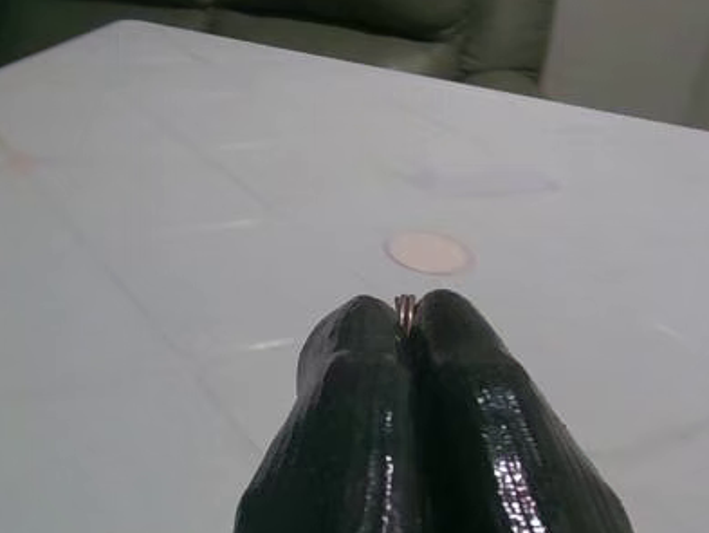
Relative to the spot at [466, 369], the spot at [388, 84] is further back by 77.0 cm.
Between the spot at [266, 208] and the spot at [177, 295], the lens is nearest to the spot at [177, 295].
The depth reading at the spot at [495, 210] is 46.4 cm.
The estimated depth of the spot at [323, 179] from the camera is 47.7 cm.
